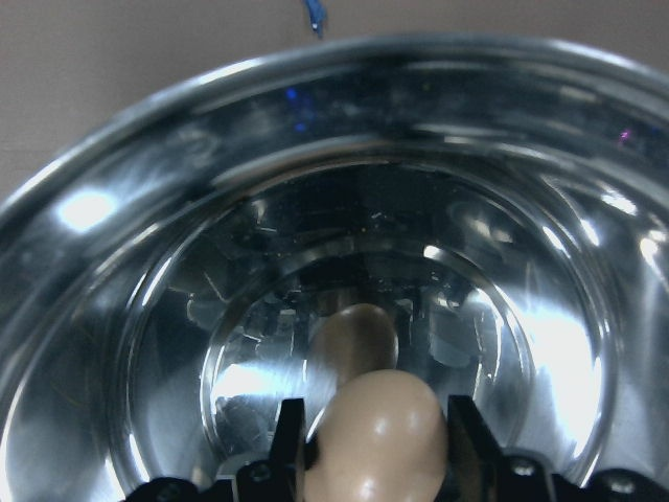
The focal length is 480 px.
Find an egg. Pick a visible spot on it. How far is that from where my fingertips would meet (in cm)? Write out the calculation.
Where the fingertips would meet: at (374, 426), depth ~ 16.0 cm
Egg: at (379, 439), depth ~ 13.4 cm
Ahead = object depth - fingertip depth = 13.4 - 16.0 = -2.6 cm
Right of the fingertips ~ -0.1 cm
Down from the fingertips ~ -0.6 cm
Total distance = sqrt(ahead**2 + right**2 + down**2) = sqrt((-2.6)**2 + (-0.1)**2 + (-0.6)**2) = 2.7 cm
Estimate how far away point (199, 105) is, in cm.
7.9
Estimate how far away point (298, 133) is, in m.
0.10
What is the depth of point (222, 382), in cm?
19.0
